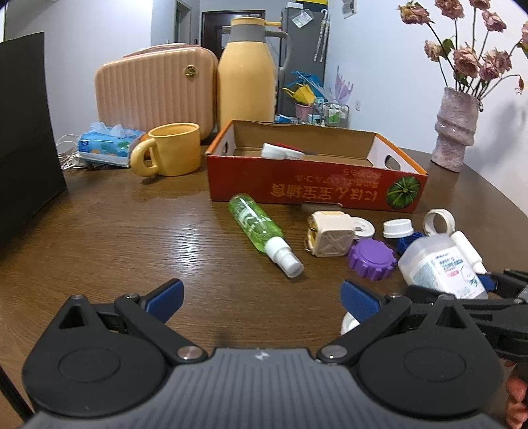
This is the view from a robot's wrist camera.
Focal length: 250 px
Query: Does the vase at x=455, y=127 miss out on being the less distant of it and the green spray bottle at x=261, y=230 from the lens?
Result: yes
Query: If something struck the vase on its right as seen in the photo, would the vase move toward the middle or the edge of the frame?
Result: the middle
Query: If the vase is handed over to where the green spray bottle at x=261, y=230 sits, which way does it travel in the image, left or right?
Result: left
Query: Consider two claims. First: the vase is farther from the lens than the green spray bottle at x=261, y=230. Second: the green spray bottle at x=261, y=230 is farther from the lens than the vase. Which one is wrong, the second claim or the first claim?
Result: the second claim
